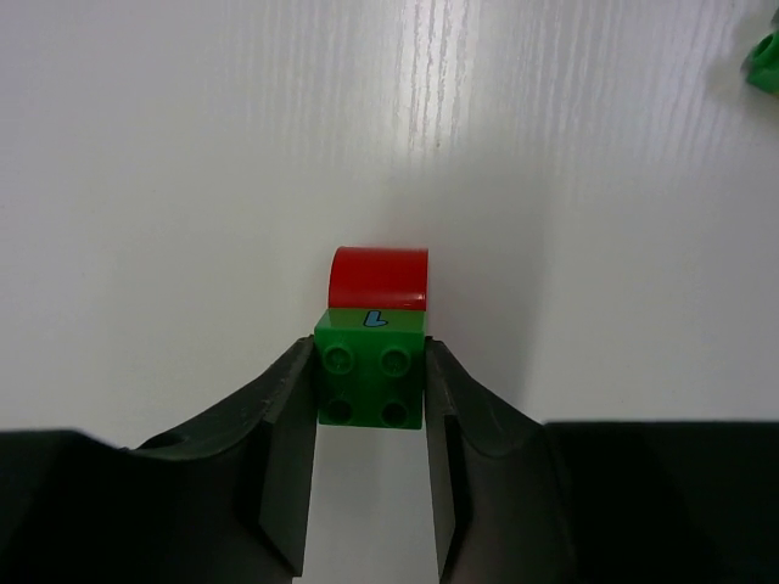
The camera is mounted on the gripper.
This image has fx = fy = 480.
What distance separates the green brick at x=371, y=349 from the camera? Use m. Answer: 0.133 metres
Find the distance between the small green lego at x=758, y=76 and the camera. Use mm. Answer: 158 millimetres
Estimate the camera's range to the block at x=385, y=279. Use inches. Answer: 6.1 inches
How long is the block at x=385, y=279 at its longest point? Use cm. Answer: 3.1 centimetres
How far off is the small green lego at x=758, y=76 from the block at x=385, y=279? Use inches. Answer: 5.6 inches
